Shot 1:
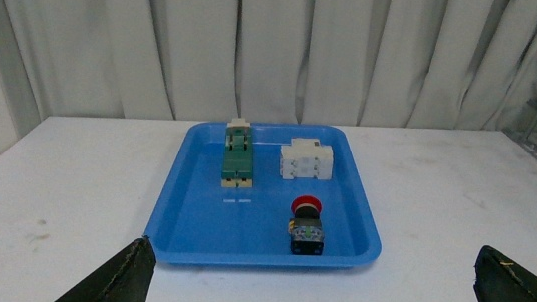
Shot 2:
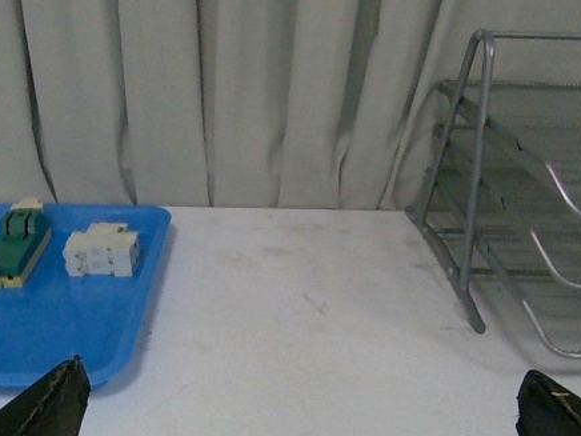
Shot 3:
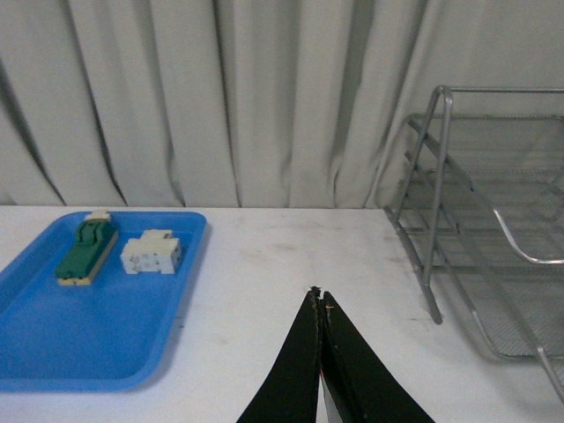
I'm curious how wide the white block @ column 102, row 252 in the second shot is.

My estimate is 80 mm.

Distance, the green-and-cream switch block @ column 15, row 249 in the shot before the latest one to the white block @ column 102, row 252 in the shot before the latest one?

It comes to 98 mm.

